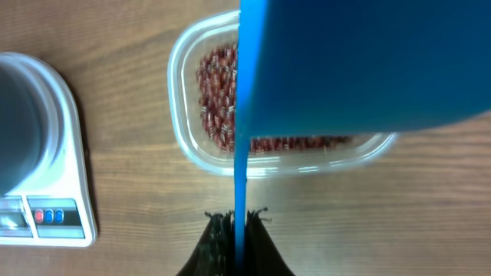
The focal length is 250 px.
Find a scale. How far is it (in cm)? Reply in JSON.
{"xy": [47, 214], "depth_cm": 28.5}
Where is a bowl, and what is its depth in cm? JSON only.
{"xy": [213, 33], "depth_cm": 18.0}
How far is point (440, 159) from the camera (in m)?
0.220
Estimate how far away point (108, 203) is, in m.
0.290
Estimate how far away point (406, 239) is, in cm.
23.1
